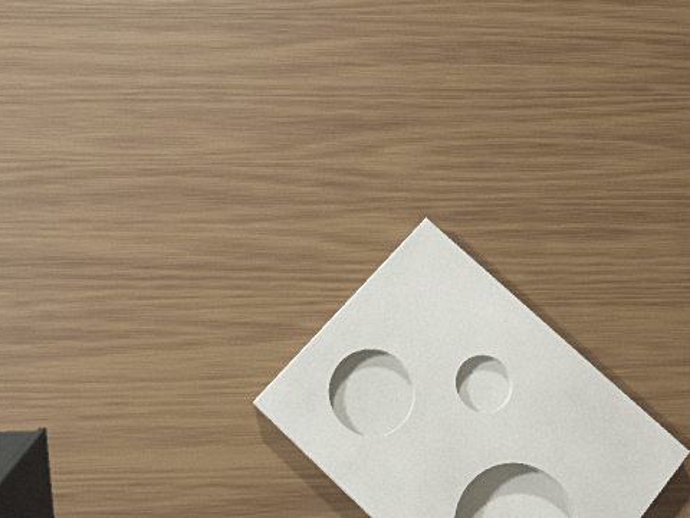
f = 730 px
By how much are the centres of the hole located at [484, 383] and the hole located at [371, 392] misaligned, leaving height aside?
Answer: roughly 0.042m
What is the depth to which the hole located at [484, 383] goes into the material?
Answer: roughly 0.004m
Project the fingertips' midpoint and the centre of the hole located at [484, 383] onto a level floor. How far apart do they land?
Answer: roughly 0.070m
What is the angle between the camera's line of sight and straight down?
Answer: roughly 15 deg
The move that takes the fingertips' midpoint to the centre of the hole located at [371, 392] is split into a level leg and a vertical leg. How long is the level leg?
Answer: roughly 0.032m
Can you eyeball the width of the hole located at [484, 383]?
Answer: roughly 0.022m
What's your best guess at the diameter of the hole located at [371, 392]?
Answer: roughly 0.032m
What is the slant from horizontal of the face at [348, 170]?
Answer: roughly 0 deg
